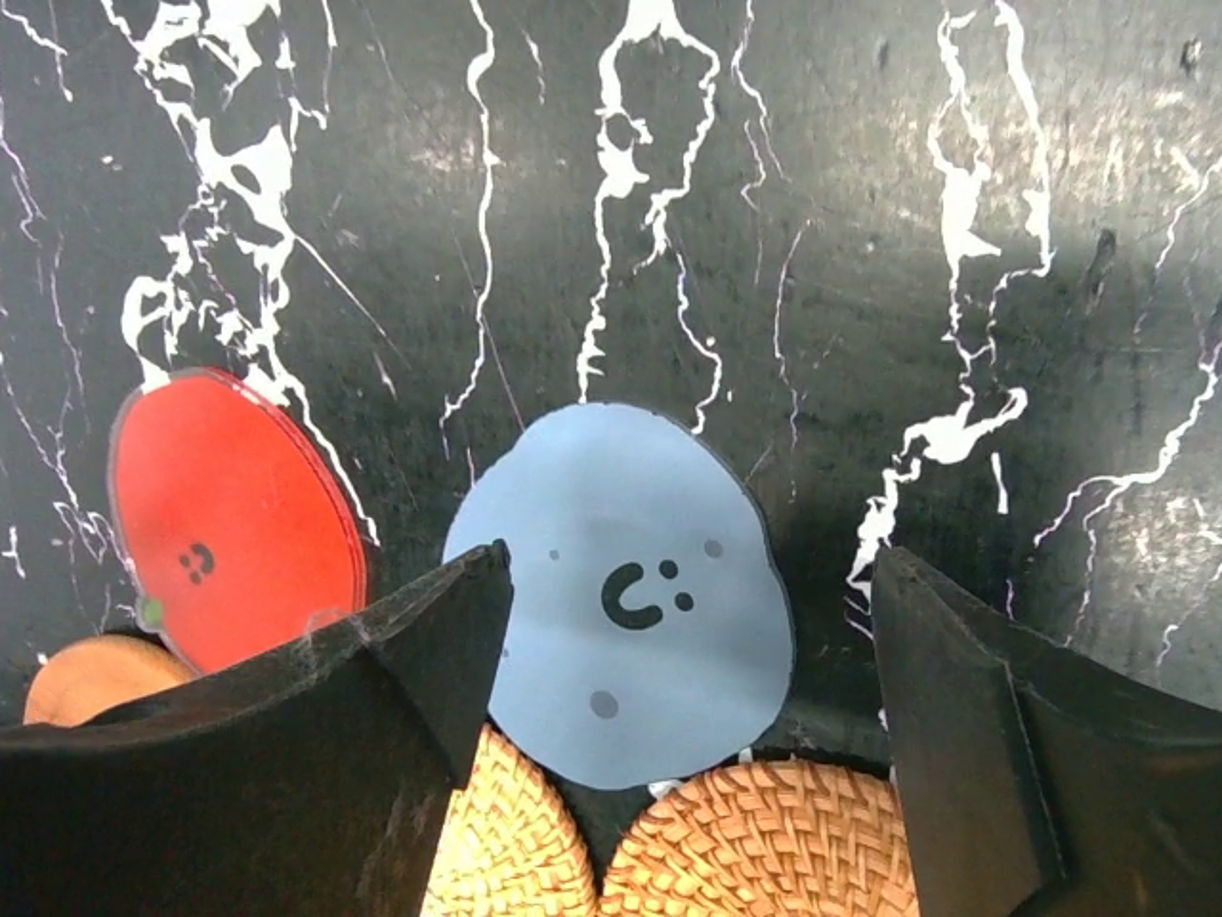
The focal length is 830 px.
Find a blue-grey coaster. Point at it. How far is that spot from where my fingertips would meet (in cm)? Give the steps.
Where the fingertips would meet: at (683, 565), depth ~ 14.9 cm
Blue-grey coaster: at (644, 677), depth ~ 18.1 cm
Forward = object depth - fingertip depth = 18.1 - 14.9 = 3.2 cm
Right of the fingertips ~ -1.0 cm
Down from the fingertips ~ 2.8 cm
Distance = sqrt(forward**2 + right**2 + down**2) = sqrt(3.2**2 + (-1.0)**2 + 2.8**2) = 4.4 cm
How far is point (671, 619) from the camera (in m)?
0.176
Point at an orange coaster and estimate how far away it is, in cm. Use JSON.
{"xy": [109, 669], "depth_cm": 23.1}
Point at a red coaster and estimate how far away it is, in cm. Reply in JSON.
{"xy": [233, 514], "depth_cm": 21.0}
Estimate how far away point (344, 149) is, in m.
0.178
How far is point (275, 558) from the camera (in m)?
0.209
